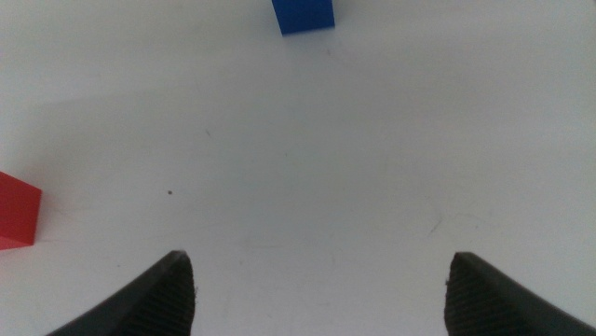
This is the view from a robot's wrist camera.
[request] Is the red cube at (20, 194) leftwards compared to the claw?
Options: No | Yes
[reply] Yes
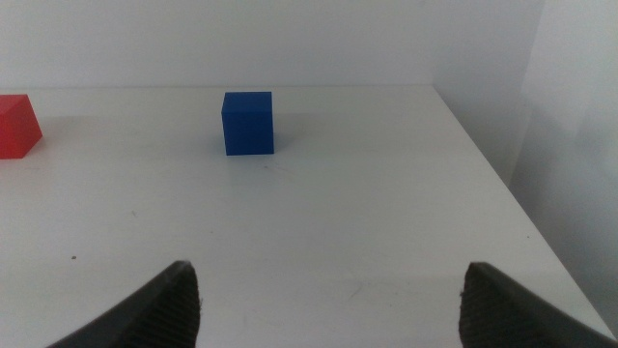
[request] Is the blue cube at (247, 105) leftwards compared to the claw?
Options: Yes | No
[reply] Yes
